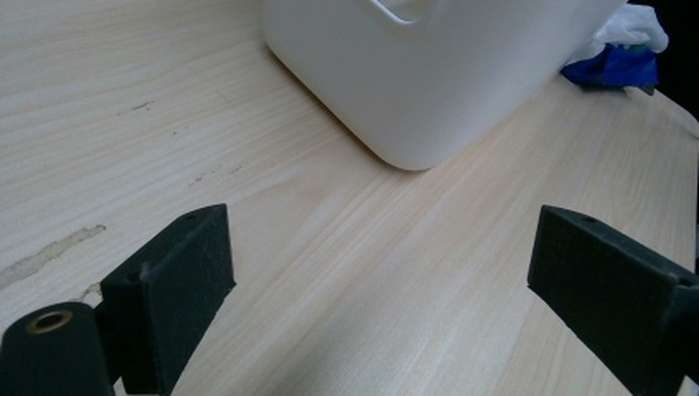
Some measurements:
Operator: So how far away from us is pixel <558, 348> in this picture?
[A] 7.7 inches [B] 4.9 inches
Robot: A
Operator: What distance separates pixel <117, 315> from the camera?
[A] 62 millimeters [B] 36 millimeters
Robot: A
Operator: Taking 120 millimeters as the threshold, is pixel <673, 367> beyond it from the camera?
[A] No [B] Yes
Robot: A
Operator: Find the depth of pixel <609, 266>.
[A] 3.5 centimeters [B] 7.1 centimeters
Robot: B
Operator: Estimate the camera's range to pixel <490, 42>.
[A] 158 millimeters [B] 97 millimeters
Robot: A
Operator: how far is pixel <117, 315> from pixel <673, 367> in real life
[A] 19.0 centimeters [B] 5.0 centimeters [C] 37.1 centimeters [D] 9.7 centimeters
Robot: D
